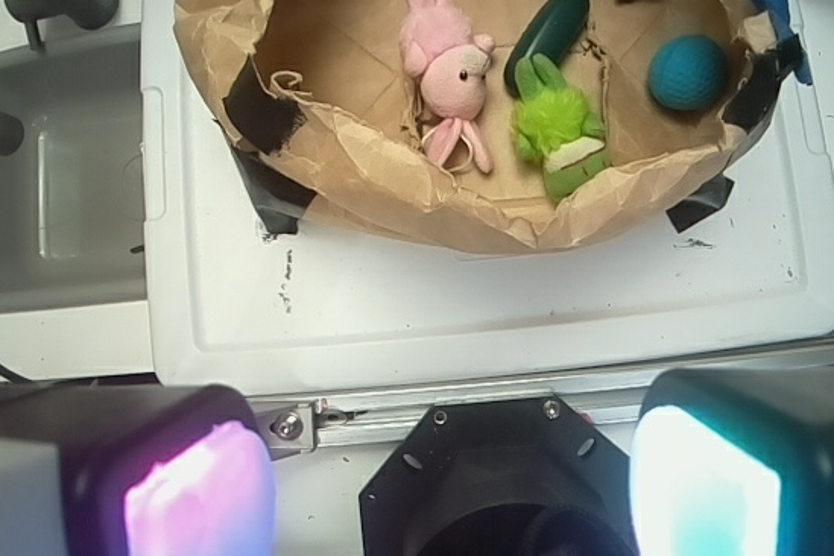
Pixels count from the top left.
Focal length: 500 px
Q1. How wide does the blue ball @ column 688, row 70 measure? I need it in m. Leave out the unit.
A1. 0.040

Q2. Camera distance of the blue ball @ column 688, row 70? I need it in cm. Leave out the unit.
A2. 25.8

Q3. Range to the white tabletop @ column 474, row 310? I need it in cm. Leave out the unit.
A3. 28.7

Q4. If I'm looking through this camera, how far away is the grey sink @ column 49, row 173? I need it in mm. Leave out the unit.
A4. 368

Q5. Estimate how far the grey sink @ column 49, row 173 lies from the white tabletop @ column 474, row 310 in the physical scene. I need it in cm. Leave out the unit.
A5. 34.4

